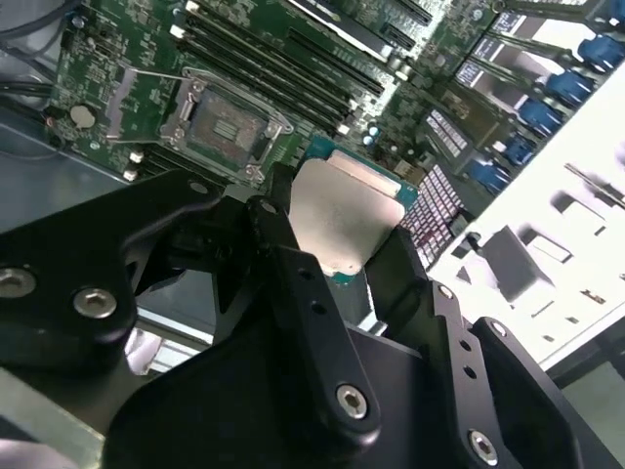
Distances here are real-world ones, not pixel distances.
<question>how far is it the point at (308, 196) to the point at (621, 300)</question>
<answer>52.0 centimeters</answer>
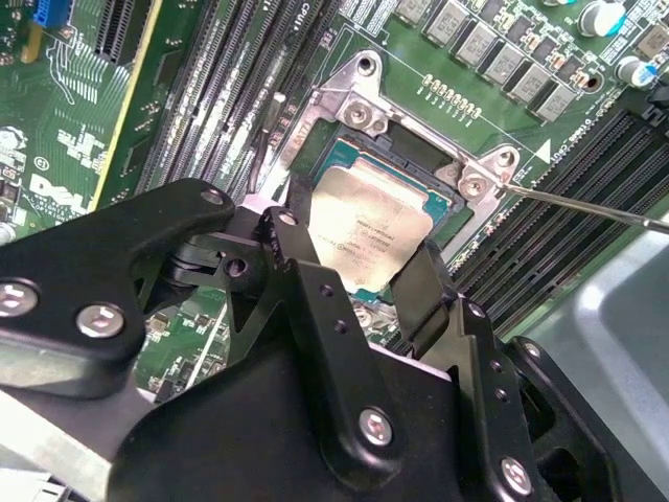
<question>how far is it the point at (556, 127) to the point at (45, 64)</question>
<answer>16.7 centimeters</answer>
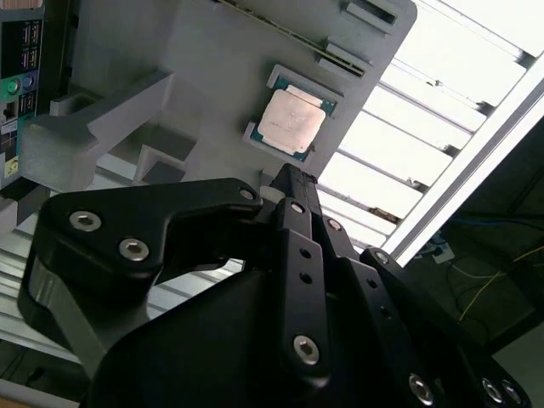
<question>how far is it the point at (310, 181) to the point at (413, 199)</question>
<answer>18.4 centimeters</answer>
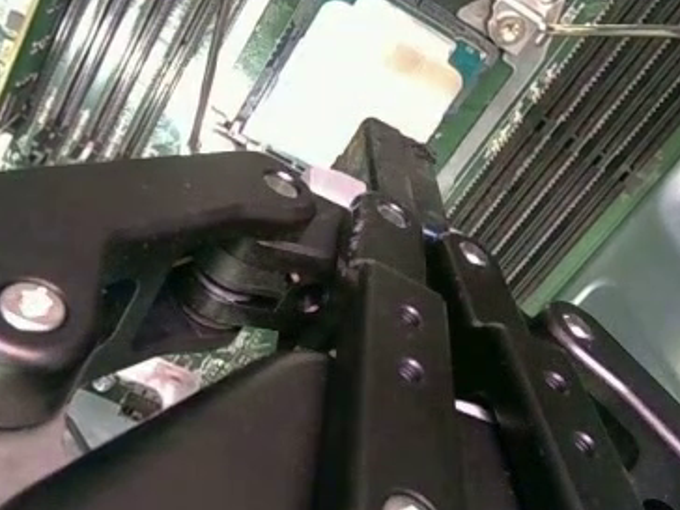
<question>how far is it the point at (131, 66) to the point at (247, 45)</question>
<answer>3.2 centimeters</answer>
